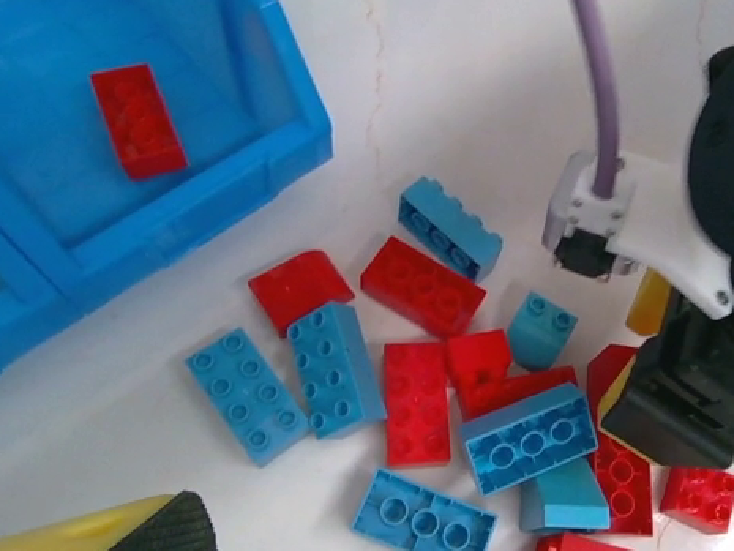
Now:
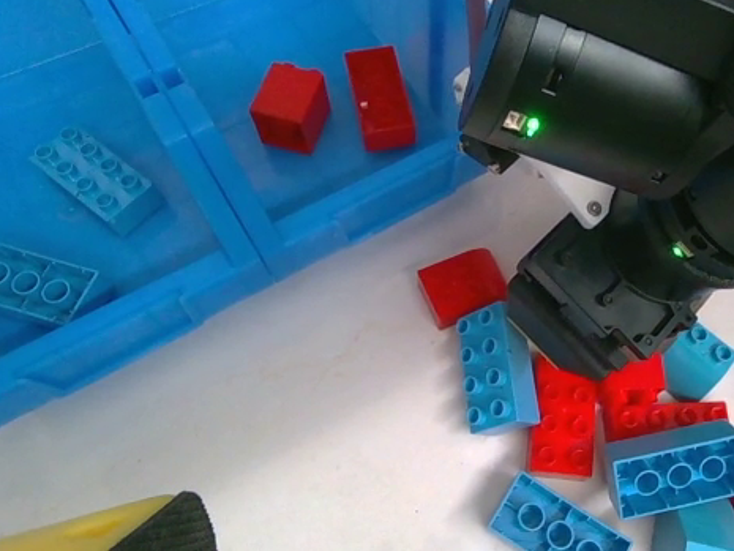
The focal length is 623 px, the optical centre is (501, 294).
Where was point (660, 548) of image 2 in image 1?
[528, 516]
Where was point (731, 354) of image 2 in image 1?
[570, 319]
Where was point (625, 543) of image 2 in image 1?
[491, 519]
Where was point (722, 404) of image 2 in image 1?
[569, 369]
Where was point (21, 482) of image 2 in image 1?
out of view
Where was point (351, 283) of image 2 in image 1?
[177, 304]
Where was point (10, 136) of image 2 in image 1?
out of view
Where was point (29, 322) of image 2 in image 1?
out of view
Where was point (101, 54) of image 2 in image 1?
out of view
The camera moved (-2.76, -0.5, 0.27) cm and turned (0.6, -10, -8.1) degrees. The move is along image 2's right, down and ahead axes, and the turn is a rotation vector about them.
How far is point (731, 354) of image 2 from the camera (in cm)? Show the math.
In image 1: (570, 319)
Lens distortion: small
Corrected for the turn = (570, 319) rotated by (-0.6, 10, 8.1) degrees = (678, 344)
Shift in x = 678 - 731 = -53 px
Pixels from centre = 678 - 501 = 177 px
Depth = (focal length · move right - pixels from centre · move ahead) / shift = (623 · (-2.76) - 177 · 0.27) / (-53) = (-1719.48 - 47.79) / (-53) = -1767.27 / (-53) = 33.3 cm
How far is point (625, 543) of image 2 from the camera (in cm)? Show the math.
In image 1: (491, 519)
Lens distortion: small
Corrected for the turn = (491, 519) rotated by (-0.6, 10, 8.1) degrees = (568, 532)
Shift in x = 568 - 625 = -57 px
Pixels from centre = 568 - 501 = 67 px
Depth = (focal length · move right - pixels from centre · move ahead) / shift = (623 · (-2.76) - 67 · 0.27) / (-57) = (-1719.48 - 18.09) / (-57) = -1737.57 / (-57) = 30.5 cm
